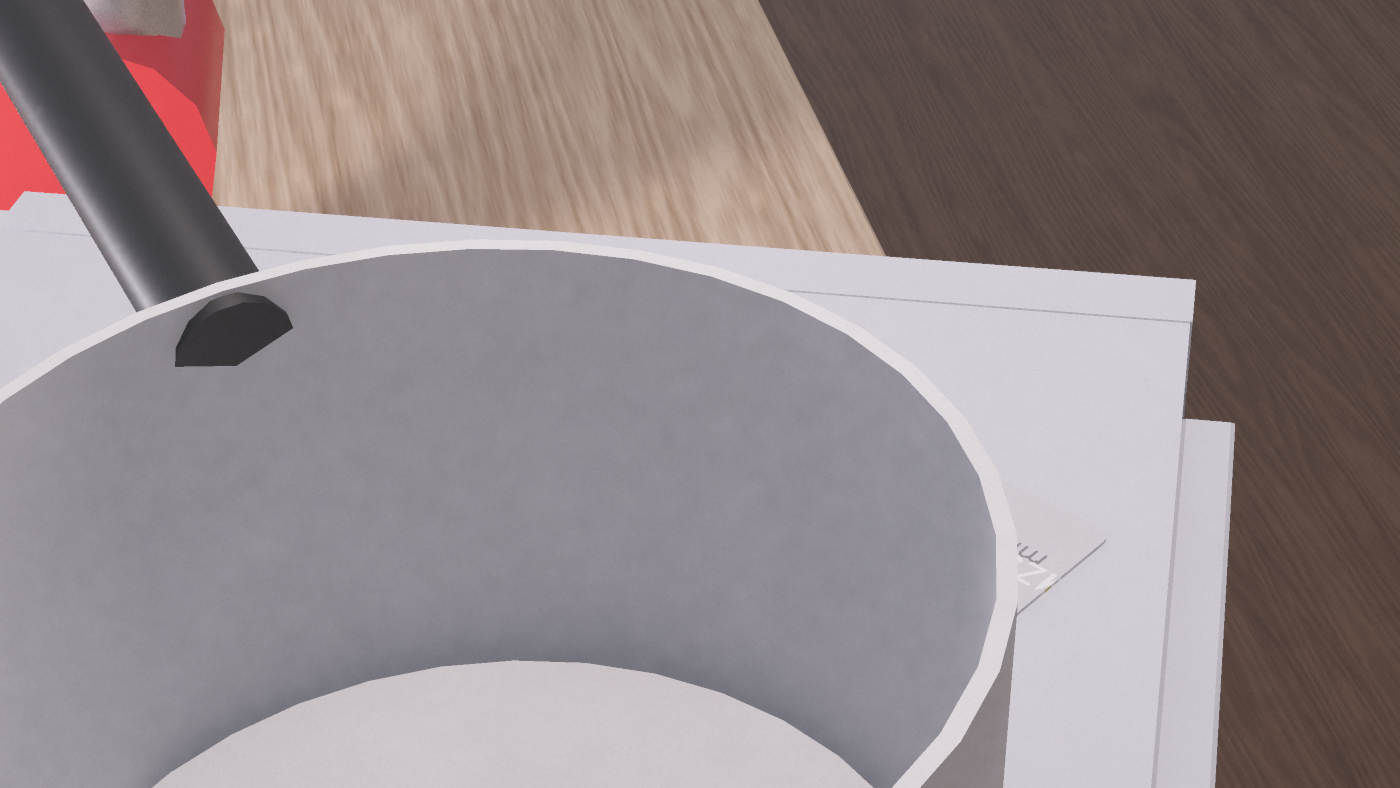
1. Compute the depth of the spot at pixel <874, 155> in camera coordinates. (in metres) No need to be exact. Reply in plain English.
Close to 2.6 meters.
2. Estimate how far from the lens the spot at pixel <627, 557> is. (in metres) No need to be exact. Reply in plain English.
Approximately 0.5 meters.
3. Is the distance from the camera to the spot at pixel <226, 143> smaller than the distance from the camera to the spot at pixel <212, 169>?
no
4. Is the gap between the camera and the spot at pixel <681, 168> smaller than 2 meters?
yes
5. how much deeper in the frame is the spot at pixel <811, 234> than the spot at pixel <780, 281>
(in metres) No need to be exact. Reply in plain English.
Something like 0.7 meters.
